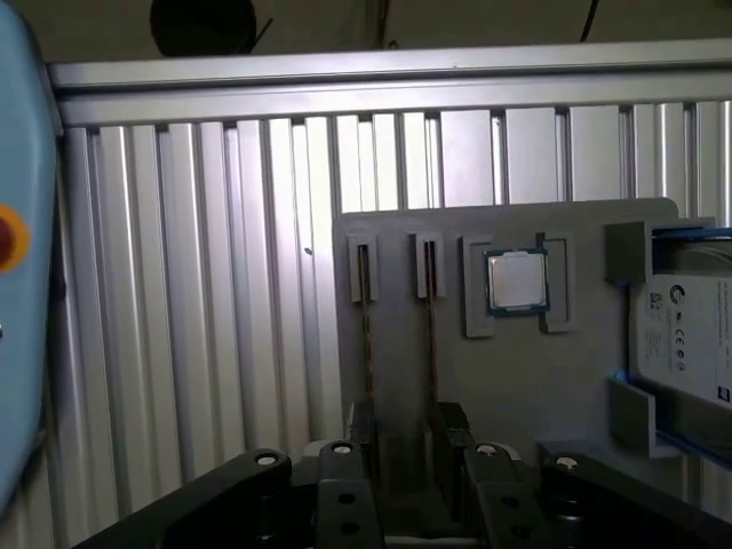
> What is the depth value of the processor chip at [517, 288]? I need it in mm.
Roughly 256 mm.
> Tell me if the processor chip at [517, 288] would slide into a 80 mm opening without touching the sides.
Yes
